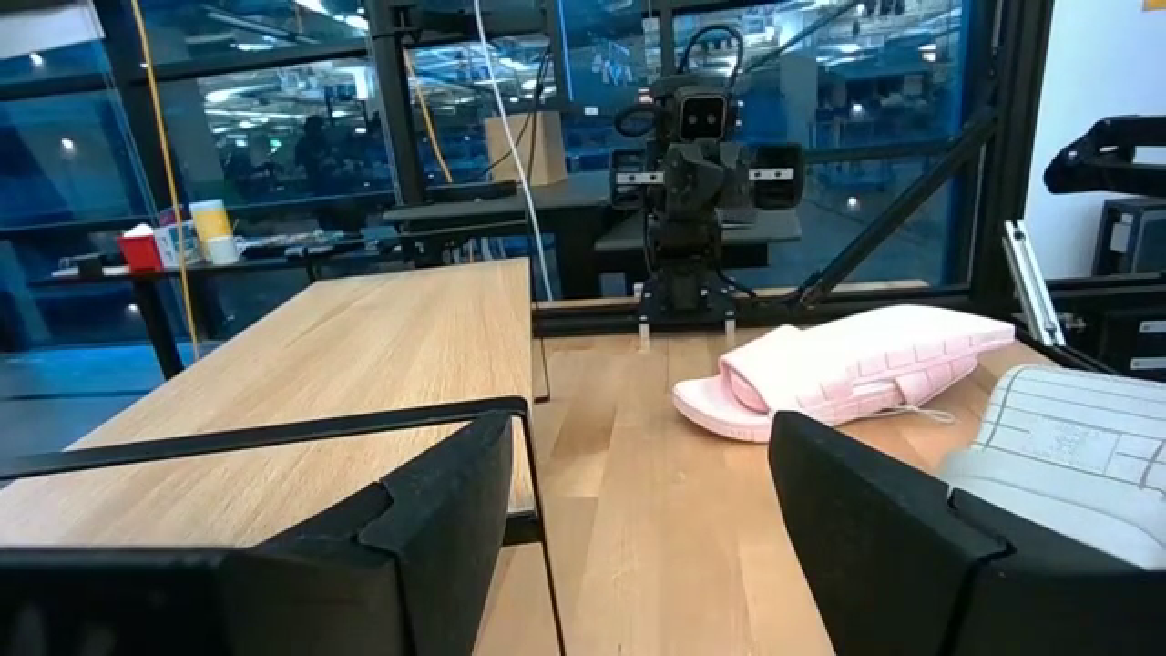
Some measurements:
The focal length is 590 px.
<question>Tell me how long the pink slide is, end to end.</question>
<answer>About 0.299 m.</answer>
